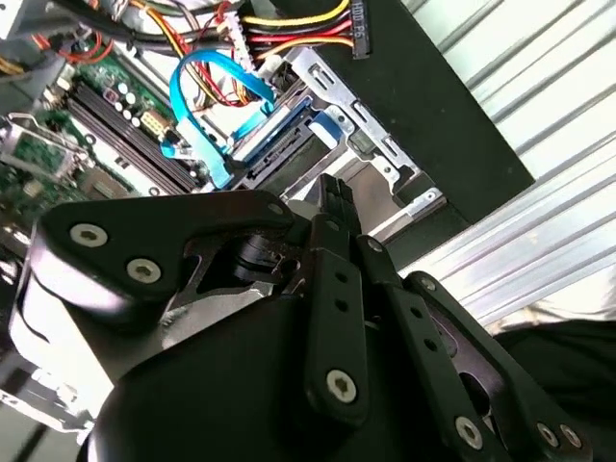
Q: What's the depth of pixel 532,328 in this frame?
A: ~69.9 centimeters
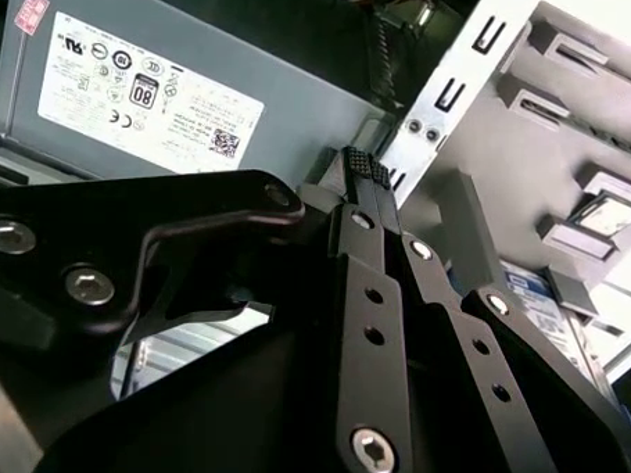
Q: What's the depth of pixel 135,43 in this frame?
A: ~19.1 centimeters
